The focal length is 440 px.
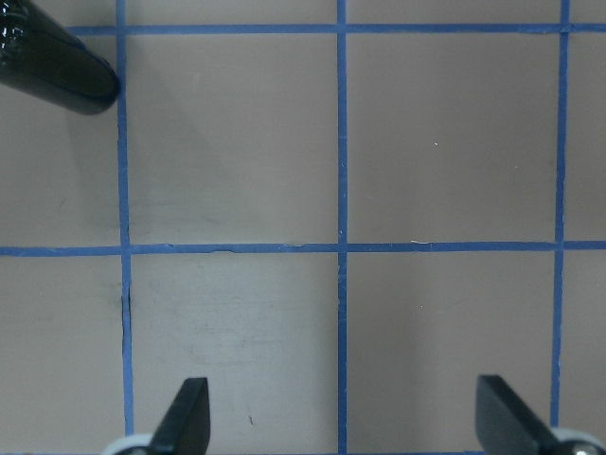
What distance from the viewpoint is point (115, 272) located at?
48.5cm

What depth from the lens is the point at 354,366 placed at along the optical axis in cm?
49.0

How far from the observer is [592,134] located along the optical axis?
48.0 cm

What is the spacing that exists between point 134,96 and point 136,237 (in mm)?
154

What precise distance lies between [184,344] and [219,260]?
10.3 centimetres

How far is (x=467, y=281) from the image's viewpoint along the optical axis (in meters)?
0.49

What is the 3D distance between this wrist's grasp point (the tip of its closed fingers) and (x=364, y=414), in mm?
369

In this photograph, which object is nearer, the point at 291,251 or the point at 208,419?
the point at 208,419

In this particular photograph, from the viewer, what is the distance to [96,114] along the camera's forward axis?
47.6cm

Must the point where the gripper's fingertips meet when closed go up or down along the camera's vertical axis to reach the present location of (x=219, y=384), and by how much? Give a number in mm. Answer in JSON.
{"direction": "down", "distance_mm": 118}

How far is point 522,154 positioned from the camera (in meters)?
0.48

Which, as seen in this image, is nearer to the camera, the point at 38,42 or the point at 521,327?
the point at 38,42

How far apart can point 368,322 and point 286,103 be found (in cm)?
25.8

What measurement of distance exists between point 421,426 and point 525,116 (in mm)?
363

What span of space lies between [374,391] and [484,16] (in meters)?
0.43

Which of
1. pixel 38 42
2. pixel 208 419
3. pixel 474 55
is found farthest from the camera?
pixel 474 55

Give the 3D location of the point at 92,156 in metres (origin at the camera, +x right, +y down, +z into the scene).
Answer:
(-0.236, -0.077, 0.481)

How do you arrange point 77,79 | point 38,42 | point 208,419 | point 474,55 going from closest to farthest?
point 208,419 < point 38,42 < point 77,79 < point 474,55

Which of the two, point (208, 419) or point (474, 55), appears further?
point (474, 55)

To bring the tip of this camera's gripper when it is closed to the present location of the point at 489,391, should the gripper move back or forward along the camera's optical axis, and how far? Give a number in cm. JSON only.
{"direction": "back", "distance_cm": 2.5}

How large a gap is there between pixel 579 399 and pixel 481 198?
0.833 ft

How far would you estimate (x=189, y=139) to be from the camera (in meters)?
0.48

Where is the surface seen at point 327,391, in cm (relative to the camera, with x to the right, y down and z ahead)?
(2.2, 18.5, 49.1)

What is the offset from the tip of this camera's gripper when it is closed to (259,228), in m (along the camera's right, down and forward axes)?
(-0.064, -0.056, 0.323)

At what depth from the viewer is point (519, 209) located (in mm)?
483

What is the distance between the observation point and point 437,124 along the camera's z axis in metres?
0.48

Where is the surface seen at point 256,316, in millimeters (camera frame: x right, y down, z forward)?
(-57, 100, 487)
